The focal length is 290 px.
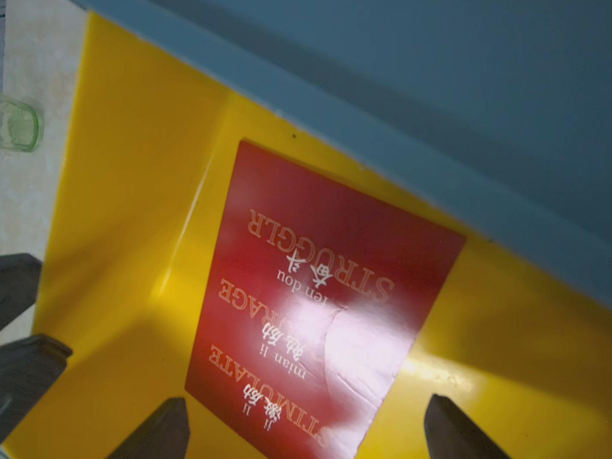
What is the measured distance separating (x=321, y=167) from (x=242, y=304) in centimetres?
6.2

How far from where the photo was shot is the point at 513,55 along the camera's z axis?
49mm

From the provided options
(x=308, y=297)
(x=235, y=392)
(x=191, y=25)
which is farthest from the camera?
(x=235, y=392)

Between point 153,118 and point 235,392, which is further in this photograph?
point 235,392

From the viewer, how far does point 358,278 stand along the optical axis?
100 mm

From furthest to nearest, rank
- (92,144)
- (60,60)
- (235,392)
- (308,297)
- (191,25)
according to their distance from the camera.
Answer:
(60,60) > (235,392) > (308,297) > (92,144) > (191,25)

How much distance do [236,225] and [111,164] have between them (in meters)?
0.045

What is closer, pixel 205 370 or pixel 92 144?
pixel 92 144

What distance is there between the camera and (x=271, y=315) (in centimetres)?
11.5

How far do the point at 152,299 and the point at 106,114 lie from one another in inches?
3.39

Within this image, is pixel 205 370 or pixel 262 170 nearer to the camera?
pixel 262 170

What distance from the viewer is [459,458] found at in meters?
0.071

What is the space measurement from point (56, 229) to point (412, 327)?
0.116 metres

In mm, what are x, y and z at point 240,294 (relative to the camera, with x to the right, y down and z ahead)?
(-27, 25, 120)

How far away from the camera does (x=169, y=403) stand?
8.6 cm

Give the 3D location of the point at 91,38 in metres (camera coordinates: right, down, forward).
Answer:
(-0.050, -0.042, 0.070)

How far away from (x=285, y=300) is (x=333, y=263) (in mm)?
25

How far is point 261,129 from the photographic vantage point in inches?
4.20

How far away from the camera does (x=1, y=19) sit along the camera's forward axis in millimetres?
426

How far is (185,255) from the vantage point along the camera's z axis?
13.1 centimetres

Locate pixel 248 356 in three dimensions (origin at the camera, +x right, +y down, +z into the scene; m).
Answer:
(-0.024, 0.050, 0.123)

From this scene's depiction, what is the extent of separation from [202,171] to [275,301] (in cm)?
5.6

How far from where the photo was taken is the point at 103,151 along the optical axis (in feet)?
0.286
